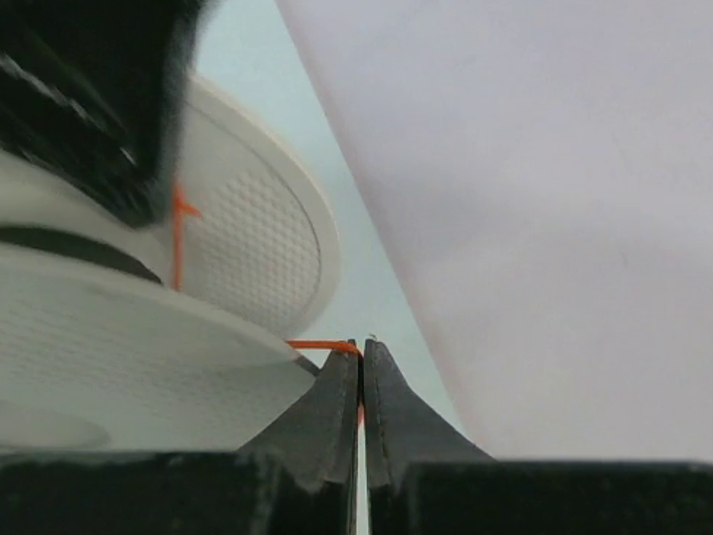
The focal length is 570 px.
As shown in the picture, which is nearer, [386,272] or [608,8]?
[608,8]

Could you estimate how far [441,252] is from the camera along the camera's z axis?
61.2 centimetres

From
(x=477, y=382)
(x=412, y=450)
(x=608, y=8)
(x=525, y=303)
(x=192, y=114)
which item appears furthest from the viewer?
(x=477, y=382)

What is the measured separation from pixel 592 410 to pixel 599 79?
30.2 centimetres

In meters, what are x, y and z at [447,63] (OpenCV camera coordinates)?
(0.091, -0.202, 0.572)

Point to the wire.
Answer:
(322, 344)

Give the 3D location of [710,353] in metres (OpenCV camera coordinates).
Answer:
(0.298, 0.072, 0.468)

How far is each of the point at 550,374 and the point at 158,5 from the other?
52.5cm

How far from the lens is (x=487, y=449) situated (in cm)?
61.9

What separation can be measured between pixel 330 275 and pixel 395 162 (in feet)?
1.43

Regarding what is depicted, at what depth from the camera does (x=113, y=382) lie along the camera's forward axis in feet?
0.58

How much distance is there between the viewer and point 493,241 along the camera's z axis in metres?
0.57

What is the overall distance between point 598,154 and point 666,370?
0.20 m

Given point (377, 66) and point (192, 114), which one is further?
point (377, 66)

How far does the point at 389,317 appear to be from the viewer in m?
0.60

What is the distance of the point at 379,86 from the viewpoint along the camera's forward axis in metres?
0.63

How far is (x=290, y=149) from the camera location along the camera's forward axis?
0.17 metres

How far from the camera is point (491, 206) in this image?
569mm
